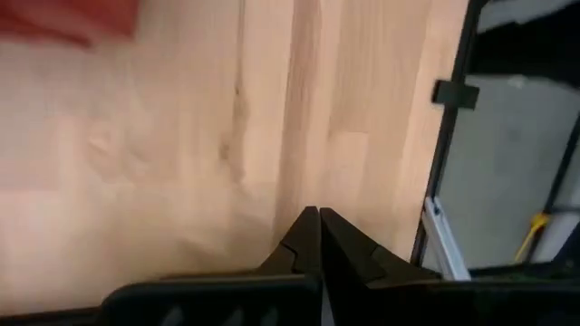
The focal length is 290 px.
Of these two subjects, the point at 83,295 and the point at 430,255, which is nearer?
the point at 83,295

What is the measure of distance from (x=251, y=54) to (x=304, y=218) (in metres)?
0.20

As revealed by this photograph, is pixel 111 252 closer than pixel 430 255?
Yes

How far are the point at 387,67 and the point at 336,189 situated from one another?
0.446 ft

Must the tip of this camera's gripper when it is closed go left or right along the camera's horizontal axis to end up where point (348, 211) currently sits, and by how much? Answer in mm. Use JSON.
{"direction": "right", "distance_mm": 52}

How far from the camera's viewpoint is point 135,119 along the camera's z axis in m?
0.24

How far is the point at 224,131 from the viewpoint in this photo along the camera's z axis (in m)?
0.27

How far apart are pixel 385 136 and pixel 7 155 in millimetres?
335

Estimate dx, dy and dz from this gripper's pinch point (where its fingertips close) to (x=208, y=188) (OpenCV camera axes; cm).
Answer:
(-8.8, 0.3, 16.5)

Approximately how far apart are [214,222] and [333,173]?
12.9 centimetres

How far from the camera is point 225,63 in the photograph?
0.25 meters

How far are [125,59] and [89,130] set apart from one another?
6.6 centimetres

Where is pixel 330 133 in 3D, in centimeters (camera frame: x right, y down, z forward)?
(3.8, -3.2, 29.6)

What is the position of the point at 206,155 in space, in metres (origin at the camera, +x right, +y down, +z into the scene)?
(-0.078, -0.010, 0.267)

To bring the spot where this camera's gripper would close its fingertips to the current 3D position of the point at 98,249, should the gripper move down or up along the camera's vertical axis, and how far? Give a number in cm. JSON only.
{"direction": "down", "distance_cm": 5.7}

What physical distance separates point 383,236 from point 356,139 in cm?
12.6

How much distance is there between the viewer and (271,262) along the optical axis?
0.07m

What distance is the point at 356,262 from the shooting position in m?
0.07

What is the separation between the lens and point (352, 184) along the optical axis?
1.040 ft

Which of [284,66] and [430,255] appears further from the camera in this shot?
[430,255]

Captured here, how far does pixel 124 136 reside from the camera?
24.5cm

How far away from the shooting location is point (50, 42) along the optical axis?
0.21 meters

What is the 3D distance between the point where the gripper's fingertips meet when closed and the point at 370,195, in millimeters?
231

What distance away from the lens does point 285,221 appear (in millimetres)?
301

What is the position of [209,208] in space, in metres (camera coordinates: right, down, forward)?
(-0.079, 0.041, 0.279)
